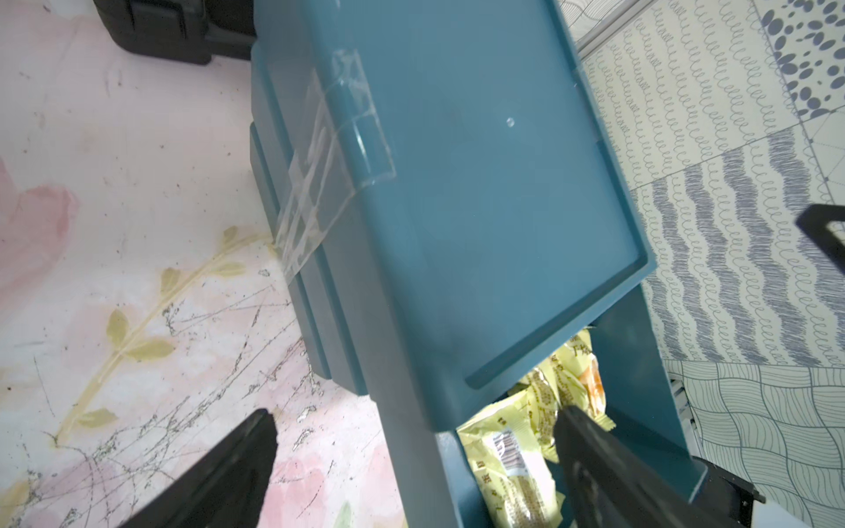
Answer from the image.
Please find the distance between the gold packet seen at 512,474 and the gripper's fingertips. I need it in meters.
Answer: About 0.113 meters.
